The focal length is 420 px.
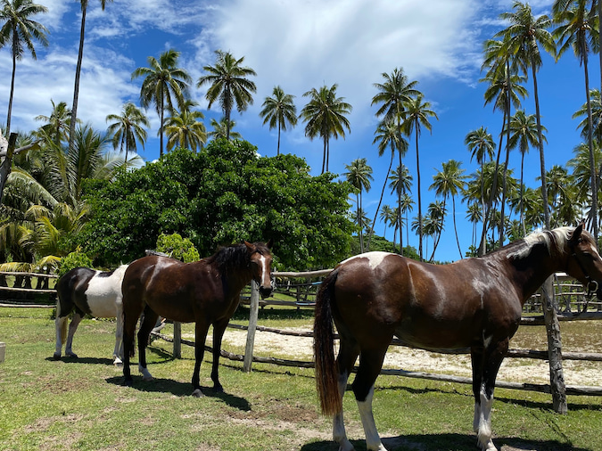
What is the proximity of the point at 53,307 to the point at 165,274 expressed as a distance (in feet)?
38.1

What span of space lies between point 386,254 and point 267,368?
179 inches

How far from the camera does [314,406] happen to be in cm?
506

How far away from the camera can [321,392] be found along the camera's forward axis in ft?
11.7

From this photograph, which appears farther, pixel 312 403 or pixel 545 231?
pixel 312 403

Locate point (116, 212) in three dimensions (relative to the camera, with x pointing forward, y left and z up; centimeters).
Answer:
(1765, 766, 55)

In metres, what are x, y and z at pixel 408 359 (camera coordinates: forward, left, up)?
(8.57, -2.20, -2.75)

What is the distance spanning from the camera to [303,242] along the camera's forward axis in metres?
18.9

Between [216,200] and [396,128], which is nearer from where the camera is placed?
[216,200]

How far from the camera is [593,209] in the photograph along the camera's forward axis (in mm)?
24446

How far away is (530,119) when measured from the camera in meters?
37.0

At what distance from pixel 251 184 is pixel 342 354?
51.7ft

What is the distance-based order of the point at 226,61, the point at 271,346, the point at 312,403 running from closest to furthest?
the point at 312,403 < the point at 271,346 < the point at 226,61

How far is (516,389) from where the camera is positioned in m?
5.10

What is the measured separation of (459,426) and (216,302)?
10.7 ft

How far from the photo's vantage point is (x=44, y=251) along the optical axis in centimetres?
1709

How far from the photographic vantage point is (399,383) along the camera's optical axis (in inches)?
246

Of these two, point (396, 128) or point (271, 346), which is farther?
point (396, 128)

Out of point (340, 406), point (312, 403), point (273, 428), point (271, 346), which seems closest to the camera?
point (340, 406)

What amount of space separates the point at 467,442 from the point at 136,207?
1646 cm

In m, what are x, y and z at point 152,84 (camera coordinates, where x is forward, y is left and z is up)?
(31.55, 11.08, 10.61)

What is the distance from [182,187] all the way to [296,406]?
14.9 meters

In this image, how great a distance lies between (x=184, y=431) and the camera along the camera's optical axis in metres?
4.05
